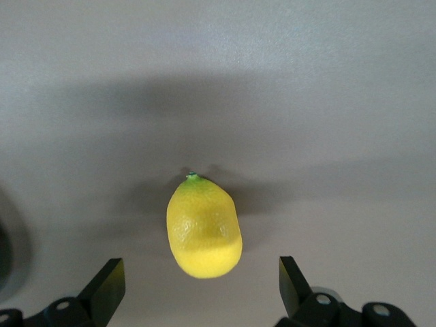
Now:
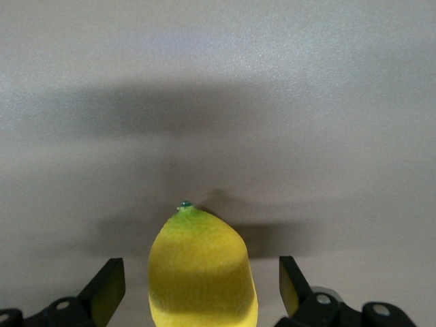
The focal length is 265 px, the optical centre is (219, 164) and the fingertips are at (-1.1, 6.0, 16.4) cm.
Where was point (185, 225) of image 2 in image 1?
[192, 186]
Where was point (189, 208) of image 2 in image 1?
[194, 176]
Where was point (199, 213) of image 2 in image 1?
[201, 179]
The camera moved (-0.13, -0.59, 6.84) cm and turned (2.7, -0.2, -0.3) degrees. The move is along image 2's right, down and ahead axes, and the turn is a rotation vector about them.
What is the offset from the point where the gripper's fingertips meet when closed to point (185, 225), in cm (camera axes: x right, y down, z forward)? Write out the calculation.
In image 1: (192, 186)
Lens distortion: small
With the camera's turn undone = (192, 186) rotated by (-2.7, 0.2, 0.3) degrees = (193, 198)
Shift in y = 198 - 225 = -27 px
Pixels from centre = 198 - 164 = 34 px
Depth = (focal length * move down - pixels from centre * move ahead) / shift = (265 * (-0.59) - 34 * 6.84) / (-27) = (-156.35 - 232.56) / (-27) = -388.91 / (-27) = 14.4 cm
Right of the camera = (x - centre x) * depth / focal length = (185 - 219) * 14.4 / 265 = -1.8 cm
Down from the camera = (y - centre y) * depth / focal length = (225 - 164) * 14.4 / 265 = 3.3 cm
Offset = (right, down, depth) - fingertips = (-1.8, 3.3, 14.4) - (-1.1, 6.0, 16.4) = (-0.7, -2.7, -2.0) cm
Between the fingers? no
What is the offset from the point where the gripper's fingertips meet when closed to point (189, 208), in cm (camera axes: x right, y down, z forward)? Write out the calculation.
In image 1: (194, 176)
Lens distortion: small
With the camera's turn undone = (194, 176) rotated by (-2.7, 0.2, 0.3) degrees = (195, 188)
Shift in y = 188 - 208 = -20 px
Pixels from centre = 188 - 164 = 24 px
Depth = (focal length * move down - pixels from centre * move ahead) / shift = (265 * (-0.59) - 24 * 6.84) / (-20) = (-156.35 - 164.16) / (-20) = -320.51 / (-20) = 16.0 cm
Right of the camera = (x - centre x) * depth / focal length = (189 - 219) * 16.0 / 265 = -1.8 cm
Down from the camera = (y - centre y) * depth / focal length = (208 - 164) * 16.0 / 265 = 2.7 cm
Offset = (right, down, depth) - fingertips = (-1.8, 2.7, 16.0) - (-1.1, 6.0, 16.4) = (-0.7, -3.3, -0.4) cm
Between the fingers? no
